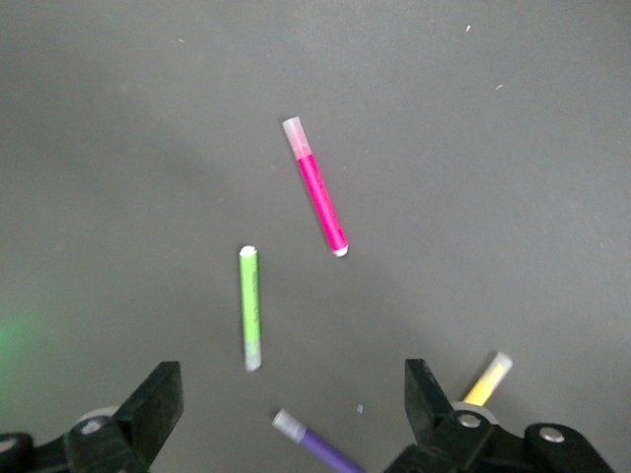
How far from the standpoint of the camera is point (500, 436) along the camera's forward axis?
0.10 meters

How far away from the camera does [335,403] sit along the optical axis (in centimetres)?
40.9

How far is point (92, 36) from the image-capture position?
0.34m

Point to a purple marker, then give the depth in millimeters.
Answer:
[315, 448], 415 millimeters

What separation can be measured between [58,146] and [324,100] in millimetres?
263

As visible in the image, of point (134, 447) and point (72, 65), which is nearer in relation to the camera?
point (134, 447)

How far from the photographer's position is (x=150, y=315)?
406mm

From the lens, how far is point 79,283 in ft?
1.33

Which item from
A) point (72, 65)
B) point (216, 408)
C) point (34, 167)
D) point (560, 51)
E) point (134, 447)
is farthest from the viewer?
point (216, 408)

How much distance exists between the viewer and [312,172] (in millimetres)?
344

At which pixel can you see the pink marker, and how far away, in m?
(321, 201), 0.348 m

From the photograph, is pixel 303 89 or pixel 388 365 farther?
pixel 388 365

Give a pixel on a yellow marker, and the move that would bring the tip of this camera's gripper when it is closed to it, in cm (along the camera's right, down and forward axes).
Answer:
[488, 378], offset (18.0, 7.6, 21.4)

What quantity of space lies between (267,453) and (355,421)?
0.11 m

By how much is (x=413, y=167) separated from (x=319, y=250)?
0.12 metres

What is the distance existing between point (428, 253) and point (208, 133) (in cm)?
23.3

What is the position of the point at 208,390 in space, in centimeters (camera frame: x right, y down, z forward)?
(-12.2, 16.6, 42.2)

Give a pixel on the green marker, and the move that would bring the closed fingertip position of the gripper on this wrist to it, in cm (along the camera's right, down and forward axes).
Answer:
[251,308], offset (-5.5, 0.5, 21.3)

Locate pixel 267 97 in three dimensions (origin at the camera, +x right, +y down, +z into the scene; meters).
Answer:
(-0.045, -0.127, 0.338)

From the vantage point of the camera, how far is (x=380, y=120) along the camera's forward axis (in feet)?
1.09

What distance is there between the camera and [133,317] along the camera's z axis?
1.341 ft
